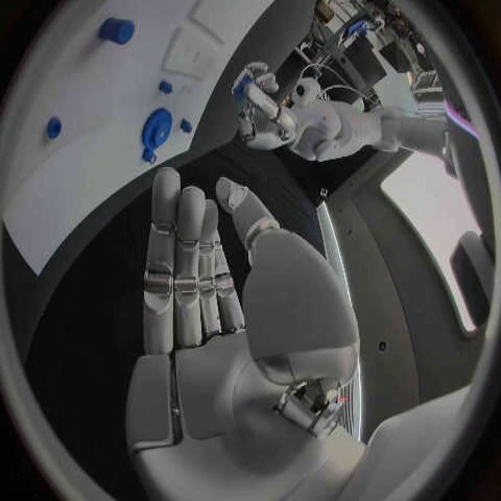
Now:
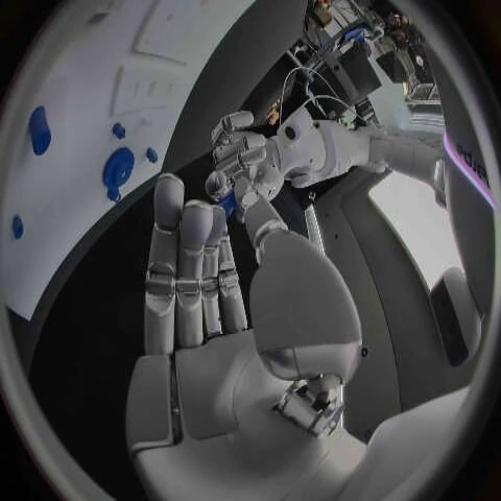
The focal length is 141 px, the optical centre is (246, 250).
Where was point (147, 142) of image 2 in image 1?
[185, 110]
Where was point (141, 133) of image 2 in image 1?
[181, 98]
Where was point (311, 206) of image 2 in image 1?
[323, 203]
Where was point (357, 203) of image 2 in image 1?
[370, 196]
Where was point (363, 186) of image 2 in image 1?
[375, 178]
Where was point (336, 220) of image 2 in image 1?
[349, 215]
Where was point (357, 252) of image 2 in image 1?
[372, 245]
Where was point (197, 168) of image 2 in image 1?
[213, 164]
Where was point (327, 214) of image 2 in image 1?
[340, 210]
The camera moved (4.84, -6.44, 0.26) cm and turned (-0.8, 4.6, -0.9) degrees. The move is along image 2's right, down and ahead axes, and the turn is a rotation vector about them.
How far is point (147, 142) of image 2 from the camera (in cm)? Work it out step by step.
Same point in image 1: (185, 110)
Lens distortion: too large to triangulate
Estimated depth ≈ 19.2 cm
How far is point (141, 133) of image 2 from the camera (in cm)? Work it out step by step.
Same point in image 1: (181, 98)
Lens distortion: too large to triangulate
Estimated depth ≈ 16.1 cm
